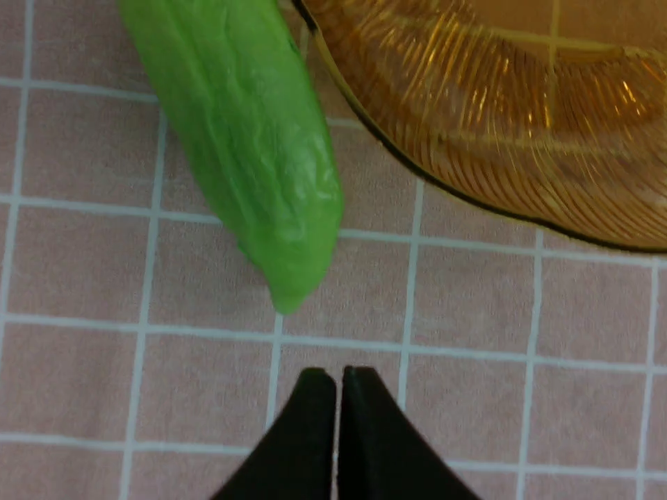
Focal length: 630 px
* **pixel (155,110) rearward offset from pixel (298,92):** 3 cm
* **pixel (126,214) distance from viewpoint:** 22 cm
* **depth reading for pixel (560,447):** 23 cm
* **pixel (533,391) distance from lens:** 24 cm
